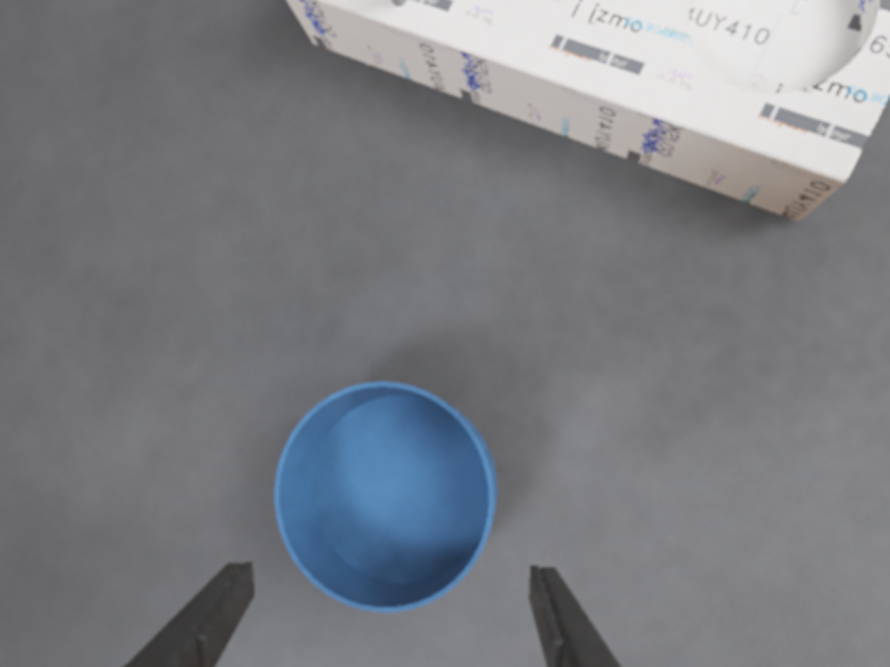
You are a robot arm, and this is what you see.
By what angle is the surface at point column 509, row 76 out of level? 89 degrees.
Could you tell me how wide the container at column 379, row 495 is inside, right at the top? 60 millimeters.
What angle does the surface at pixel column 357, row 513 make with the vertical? 90 degrees.
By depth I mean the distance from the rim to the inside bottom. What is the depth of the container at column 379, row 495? 21 millimeters.
